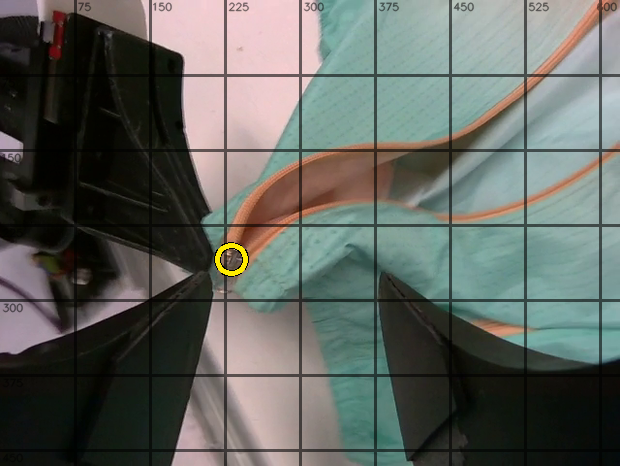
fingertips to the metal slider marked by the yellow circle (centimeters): 5.4
